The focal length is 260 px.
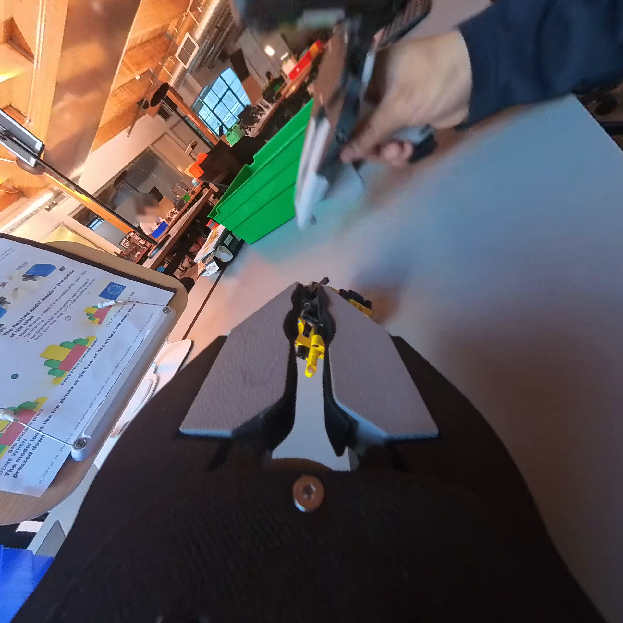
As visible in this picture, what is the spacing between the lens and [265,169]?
41.9 centimetres

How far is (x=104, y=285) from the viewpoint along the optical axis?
16.03 inches

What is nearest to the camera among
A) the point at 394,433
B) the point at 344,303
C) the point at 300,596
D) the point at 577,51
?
the point at 300,596

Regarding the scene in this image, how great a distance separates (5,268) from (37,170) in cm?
687.6

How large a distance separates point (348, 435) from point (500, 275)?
0.518 feet

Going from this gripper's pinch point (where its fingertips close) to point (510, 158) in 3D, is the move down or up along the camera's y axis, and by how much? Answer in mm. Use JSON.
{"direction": "up", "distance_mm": 114}

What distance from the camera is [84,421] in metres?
0.308

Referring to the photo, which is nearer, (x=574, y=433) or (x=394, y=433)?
(x=394, y=433)

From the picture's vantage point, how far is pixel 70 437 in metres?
0.296

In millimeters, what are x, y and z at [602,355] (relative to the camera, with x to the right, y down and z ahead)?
(129, 20, 116)

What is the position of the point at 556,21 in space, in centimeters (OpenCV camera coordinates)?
(17.4, -20.5, 18.5)

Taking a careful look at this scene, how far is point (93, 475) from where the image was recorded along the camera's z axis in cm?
42.3

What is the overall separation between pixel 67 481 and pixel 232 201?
1.489 feet

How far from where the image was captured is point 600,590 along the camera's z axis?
0.085 m

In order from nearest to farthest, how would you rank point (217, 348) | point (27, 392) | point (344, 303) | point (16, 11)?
point (217, 348) → point (344, 303) → point (27, 392) → point (16, 11)

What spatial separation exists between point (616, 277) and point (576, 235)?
3.6 centimetres

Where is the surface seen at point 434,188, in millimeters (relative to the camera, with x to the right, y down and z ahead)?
(125, -125, 265)

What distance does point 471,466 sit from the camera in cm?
5.8

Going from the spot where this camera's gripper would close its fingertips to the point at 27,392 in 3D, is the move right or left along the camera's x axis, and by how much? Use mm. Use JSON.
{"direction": "left", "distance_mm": 335}

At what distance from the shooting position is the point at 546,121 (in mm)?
217

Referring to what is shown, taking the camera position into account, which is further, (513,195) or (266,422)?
(513,195)

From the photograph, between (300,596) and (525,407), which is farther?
(525,407)

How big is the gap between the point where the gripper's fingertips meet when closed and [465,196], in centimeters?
17.8

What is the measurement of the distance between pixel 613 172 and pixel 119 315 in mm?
531

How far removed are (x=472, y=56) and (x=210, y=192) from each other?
2313 mm

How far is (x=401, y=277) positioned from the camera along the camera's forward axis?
22.5 cm

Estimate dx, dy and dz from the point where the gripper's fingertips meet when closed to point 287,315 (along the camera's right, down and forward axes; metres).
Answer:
(-0.010, 0.017, -0.047)
